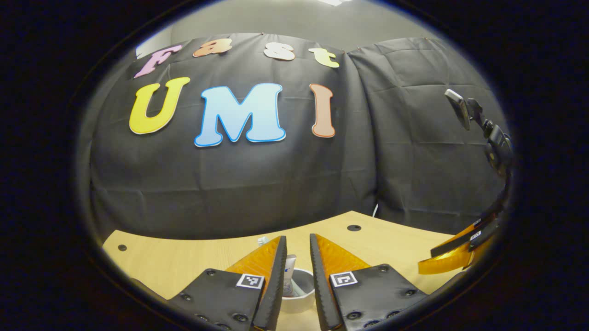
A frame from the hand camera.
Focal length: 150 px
In the comparison between the surface at [306, 253] and the surface at [242, 63], the closer to the camera is the surface at [306, 253].
The surface at [320, 68] and the surface at [225, 116] sit about 745 millimetres from each other.
Measured in 3D, the distance from the surface at [306, 253] to the surface at [289, 148] is 497 millimetres.
In this image, the depth of the surface at [188, 117] is roughly 483 millimetres.
The depth of the surface at [289, 148] is 668 millimetres.
Measured from the camera, the surface at [320, 68] is 768 millimetres away.
The camera depth at the surface at [225, 116] is 551 millimetres.
The estimated depth of the surface at [397, 125] from the camera is 691 millimetres.
